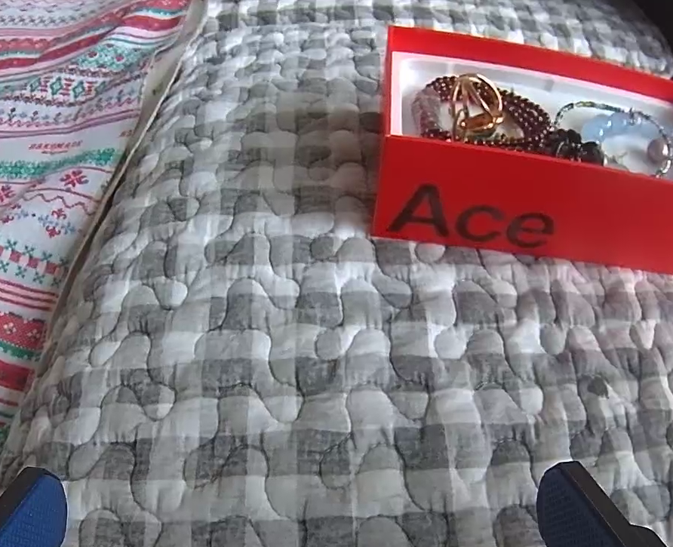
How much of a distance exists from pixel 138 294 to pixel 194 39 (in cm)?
23.3

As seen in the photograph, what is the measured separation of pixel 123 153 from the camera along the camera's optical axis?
0.330m

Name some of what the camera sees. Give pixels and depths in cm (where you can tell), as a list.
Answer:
- gold ring (477, 102)
- grey checked quilt (304, 396): 19.7 cm

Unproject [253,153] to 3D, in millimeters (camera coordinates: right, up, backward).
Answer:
(-42, 62, -280)

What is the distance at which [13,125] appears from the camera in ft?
1.190

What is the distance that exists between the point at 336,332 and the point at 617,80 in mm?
205

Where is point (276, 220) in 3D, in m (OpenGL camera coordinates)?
(-0.027, 0.024, -0.250)

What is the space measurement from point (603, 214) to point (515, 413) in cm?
9.5

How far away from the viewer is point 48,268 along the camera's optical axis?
0.290 metres

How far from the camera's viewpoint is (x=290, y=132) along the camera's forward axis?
0.957 feet

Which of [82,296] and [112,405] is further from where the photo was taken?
[82,296]

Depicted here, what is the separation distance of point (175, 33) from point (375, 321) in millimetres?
313

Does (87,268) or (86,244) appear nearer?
(87,268)

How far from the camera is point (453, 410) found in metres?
0.197

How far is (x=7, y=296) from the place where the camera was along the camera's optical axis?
27.5cm

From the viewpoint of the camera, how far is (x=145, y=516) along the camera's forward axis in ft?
0.538

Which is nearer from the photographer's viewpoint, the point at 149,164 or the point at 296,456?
the point at 296,456

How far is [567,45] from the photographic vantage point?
419mm
